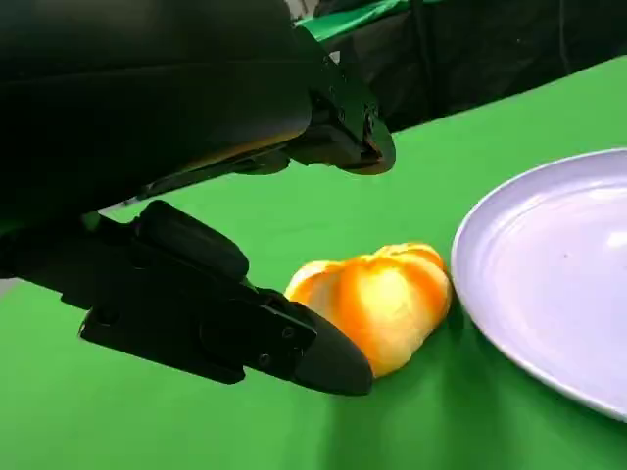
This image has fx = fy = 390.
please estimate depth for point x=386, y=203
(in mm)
Point x=386, y=203 sits about 353 millimeters away.

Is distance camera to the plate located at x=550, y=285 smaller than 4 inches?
no

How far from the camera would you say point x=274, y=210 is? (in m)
It's about 0.428 meters away.

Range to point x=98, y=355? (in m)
About 0.326 meters from the camera.

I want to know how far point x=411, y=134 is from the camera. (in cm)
Maybe 45.5 centimeters.

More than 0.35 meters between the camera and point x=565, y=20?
yes

